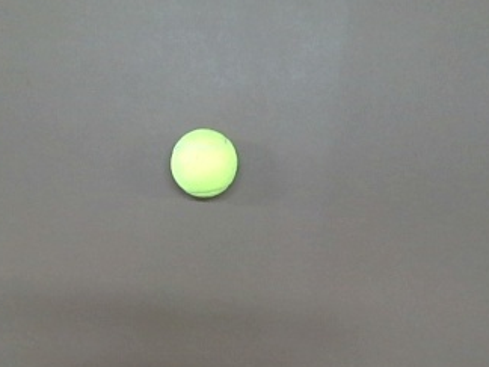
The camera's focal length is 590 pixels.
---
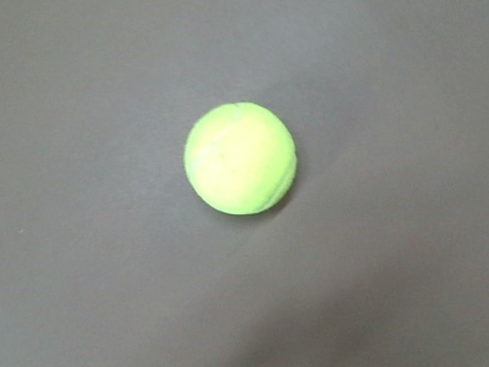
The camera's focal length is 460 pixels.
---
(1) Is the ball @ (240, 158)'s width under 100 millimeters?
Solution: yep
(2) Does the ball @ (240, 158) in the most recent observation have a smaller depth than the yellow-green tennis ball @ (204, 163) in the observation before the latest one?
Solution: yep
